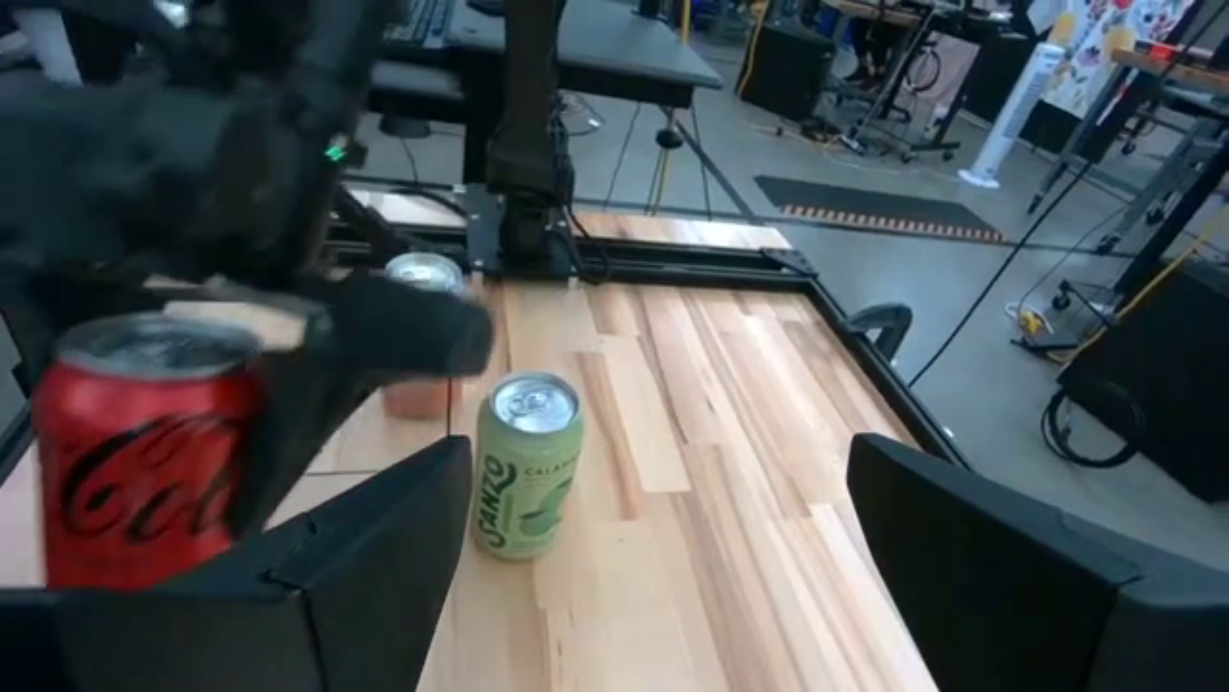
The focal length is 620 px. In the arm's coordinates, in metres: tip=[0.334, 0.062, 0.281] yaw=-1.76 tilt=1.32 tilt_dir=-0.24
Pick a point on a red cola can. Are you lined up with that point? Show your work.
Red cola can: pixel (146, 396)
Where the gripper would land if it went straight down: below the picture
Error right in the picture ≈ -0.138 m
Error up in the picture ≈ 0.061 m
Picture right, in the arm's axes = (cos(yaw), sin(yaw)) = (cos(-1.76), sin(-1.76)) = (-0.188, -0.982)
Picture up, in the arm's axes = (-sin(yaw), cos(yaw)) = (0.982, -0.188)
Move = error right × picture right + error up × picture up = -0.138 × (-0.188, -0.982) + 0.061 × (0.982, -0.188) = (0.086, 0.124) m
Goal = tip + move = (0.334, 0.062) + (0.086, 0.124) = (0.420, 0.186) m
Length of the move = √(0.086² + 0.124²) = 0.151 m
Lined up (within 0.02 m)? 0.151 ≥ 0.02, so no
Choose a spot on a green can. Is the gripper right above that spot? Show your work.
Green can: pixel (530, 423)
Where the gripper would land if it went straight down: below the picture
Error right in the picture ≈ -0.027 m
Error up in the picture ≈ 0.189 m
Picture right, in the arm's axes = (cos(yaw), sin(yaw)) = (cos(-1.76), sin(-1.76)) = (-0.188, -0.982)
Picture up, in the arm's axes = (-sin(yaw), cos(yaw)) = (0.982, -0.188)
Move = error right × picture right + error up × picture up = -0.027 × (-0.188, -0.982) + 0.189 × (0.982, -0.188) = (0.191, -0.009) m
Goal = tip + move = (0.334, 0.062) + (0.191, -0.009) = (0.525, 0.053) m
Length of the move = √(0.191² + (-0.009)²) = 0.191 m
Lined up (within 0.02 m)? 0.191 ≥ 0.02, so no
